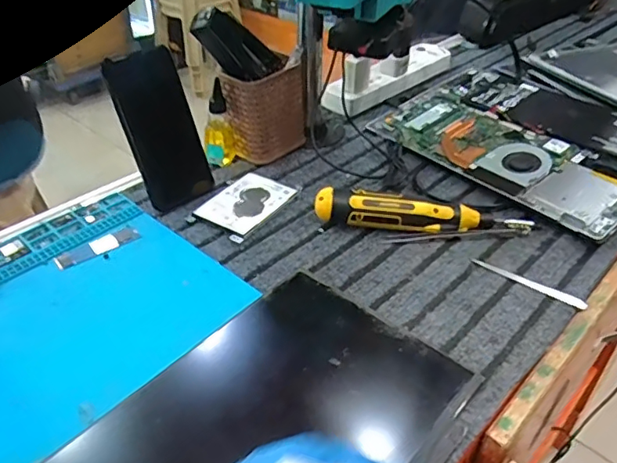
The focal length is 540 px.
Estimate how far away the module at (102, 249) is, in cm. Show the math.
Edges: (56, 266), (137, 230)
Actual size ≈ 8.4 cm
Size in the image = √((137 - 56)² + (266 - 230)²) = 89 px
Depth = focal length × actual size / size in the image = 540 × 8.4 / 89 = 51.0 cm
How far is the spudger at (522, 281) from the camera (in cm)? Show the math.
Edges: (475, 259), (587, 307)
Actual size ≈ 11.0 cm
Size in the image = √((587 - 475)² + (307 - 259)²) = 122 px
Depth = focal length × actual size / size in the image = 540 × 11.0 / 122 = 48.7 cm
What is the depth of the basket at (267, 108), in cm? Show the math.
Edges: (263, 78), (263, 165)
Actual size ≈ 10.3 cm
Size in the image = 165 - 78 = 87 px
Depth = focal length × actual size / size in the image = 540 × 10.3 / 87 = 63.9 cm
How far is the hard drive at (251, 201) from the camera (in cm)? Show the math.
Edges: (193, 214), (297, 190)
Actual size ≈ 11.3 cm
Size in the image = √((297 - 193)² + (214 - 190)²) = 107 px
Depth = focal length × actual size / size in the image = 540 × 11.3 / 107 = 57.0 cm
